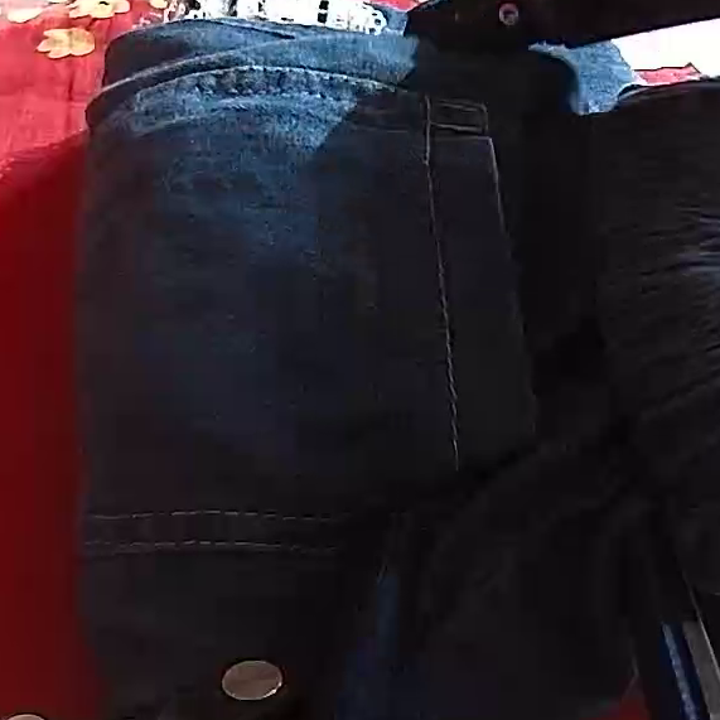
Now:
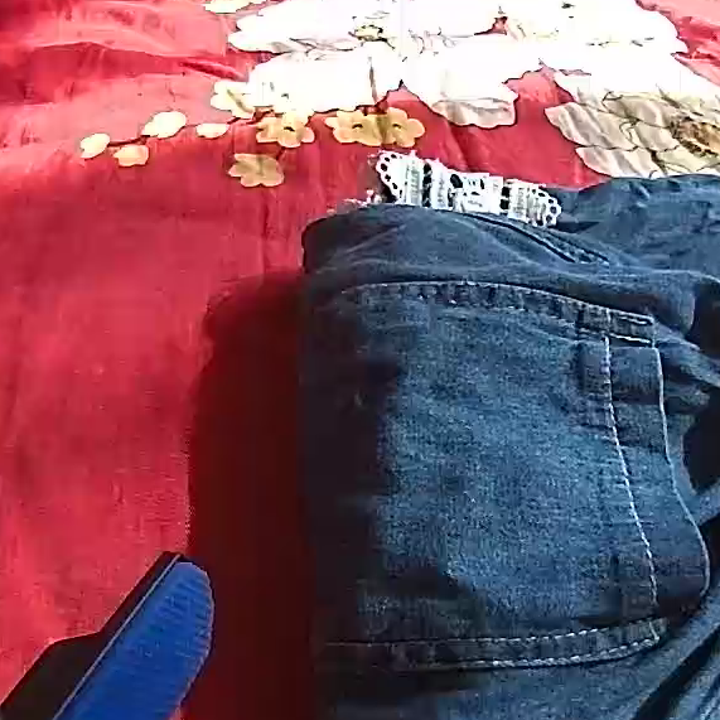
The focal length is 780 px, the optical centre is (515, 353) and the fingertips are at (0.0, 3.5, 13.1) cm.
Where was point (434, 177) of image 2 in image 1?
out of view
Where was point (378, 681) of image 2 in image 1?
[130, 563]
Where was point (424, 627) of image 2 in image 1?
[178, 486]
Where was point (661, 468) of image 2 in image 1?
[492, 267]
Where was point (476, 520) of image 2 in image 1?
[244, 340]
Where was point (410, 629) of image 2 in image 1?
[161, 491]
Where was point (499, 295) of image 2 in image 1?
[290, 80]
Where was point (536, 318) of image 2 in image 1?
[335, 104]
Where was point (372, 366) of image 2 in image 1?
[136, 176]
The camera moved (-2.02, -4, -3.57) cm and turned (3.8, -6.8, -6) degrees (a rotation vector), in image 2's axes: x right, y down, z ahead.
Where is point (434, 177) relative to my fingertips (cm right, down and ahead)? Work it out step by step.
In image 1: out of view, so can't triangulate
Depth ≈ 25.3 cm
Right of the camera = (x − centre x) × depth ÷ focal length = (434 − 515) × 25.3 ÷ 780 = -2.6 cm
Down from the camera = (y − centre y) × depth ÷ focal length = (177 − 353) × 25.3 ÷ 780 = -5.7 cm
From the fingertips = (right, down, depth) − fingertips = (-2.6, -5.7, 25.3) − (0.0, 3.5, 13.1) = (-2.6, -9.2, 12.2) cm
Between the fingers? no
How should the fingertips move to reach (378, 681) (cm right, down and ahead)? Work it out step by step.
In image 1: (130, 563)
Lens distortion: too large to triangulate
Depth ≈ 15.2 cm
Right of the camera ≈ -2.9 cm
Down from the camera ≈ 6.9 cm
From the fingertips = (right, down, depth) − fingertips = (-2.9, 6.9, 15.2) − (0.0, 3.5, 13.1) = (-2.9, 3.4, 2.1) cm
Between the fingers? no
